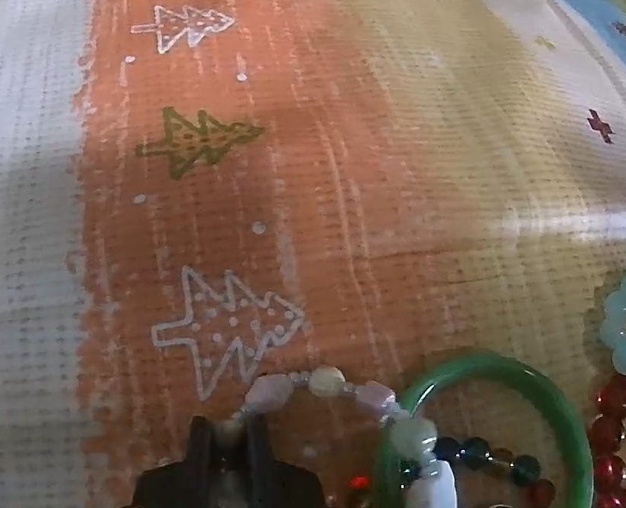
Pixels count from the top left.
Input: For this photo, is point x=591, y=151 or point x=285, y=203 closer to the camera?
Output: point x=285, y=203
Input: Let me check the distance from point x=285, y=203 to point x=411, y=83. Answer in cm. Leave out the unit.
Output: 8.4
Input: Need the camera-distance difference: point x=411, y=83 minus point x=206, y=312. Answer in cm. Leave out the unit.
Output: 5.9
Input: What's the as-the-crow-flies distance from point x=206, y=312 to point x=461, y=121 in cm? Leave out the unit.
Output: 12.4
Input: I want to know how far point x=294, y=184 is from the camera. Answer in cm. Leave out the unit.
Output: 14.7
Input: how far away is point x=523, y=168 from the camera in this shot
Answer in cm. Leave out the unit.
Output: 16.9
